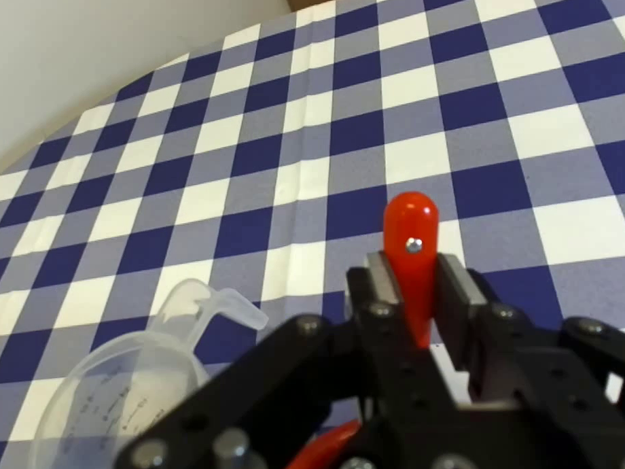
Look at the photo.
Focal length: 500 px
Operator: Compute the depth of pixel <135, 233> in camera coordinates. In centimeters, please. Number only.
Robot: 42.1
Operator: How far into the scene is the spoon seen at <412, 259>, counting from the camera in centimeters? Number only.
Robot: 16.1
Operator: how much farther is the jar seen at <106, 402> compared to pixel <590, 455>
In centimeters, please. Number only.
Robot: 17.0
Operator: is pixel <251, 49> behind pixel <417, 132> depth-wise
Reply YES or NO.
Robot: YES.
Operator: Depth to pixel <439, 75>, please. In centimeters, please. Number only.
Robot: 40.6
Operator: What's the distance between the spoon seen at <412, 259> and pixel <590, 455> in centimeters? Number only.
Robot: 9.2
